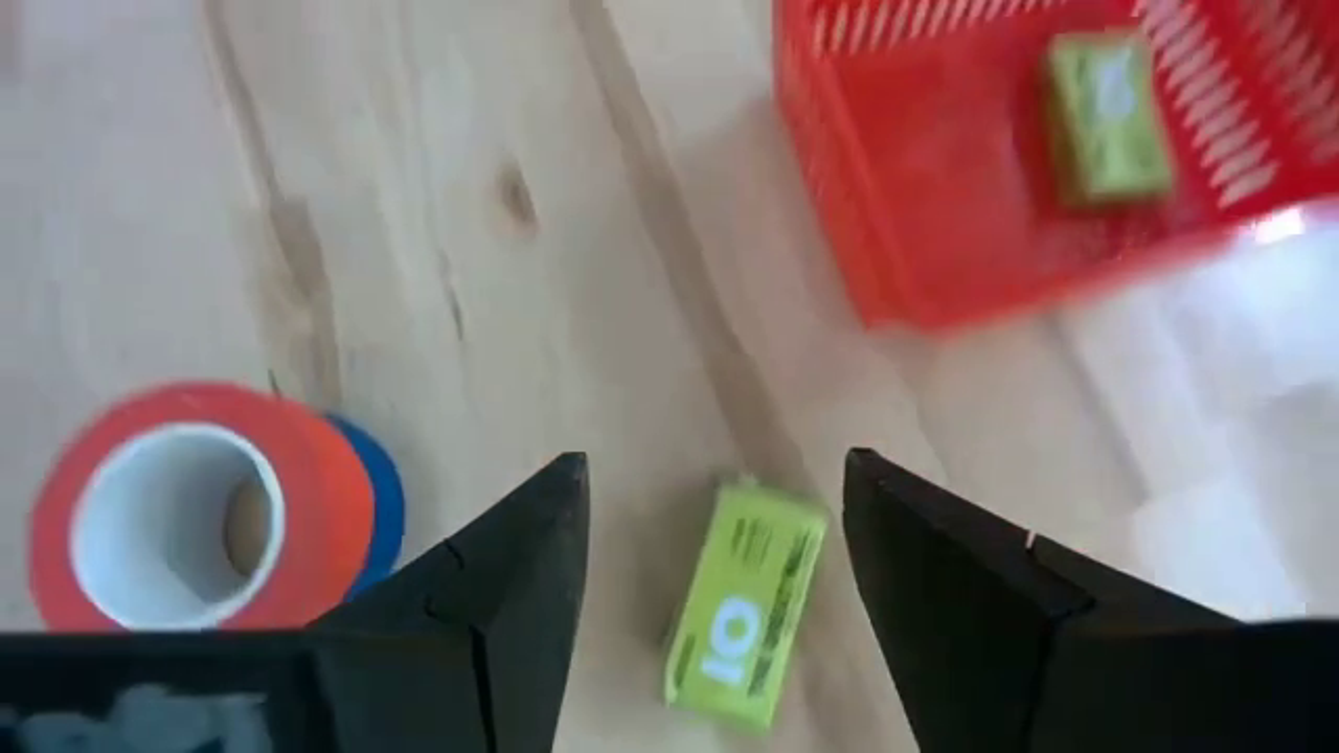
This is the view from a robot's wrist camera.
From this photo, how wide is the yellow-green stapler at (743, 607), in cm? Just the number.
2.9
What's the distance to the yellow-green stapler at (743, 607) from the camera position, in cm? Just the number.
17.2
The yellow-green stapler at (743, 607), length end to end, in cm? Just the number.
5.8
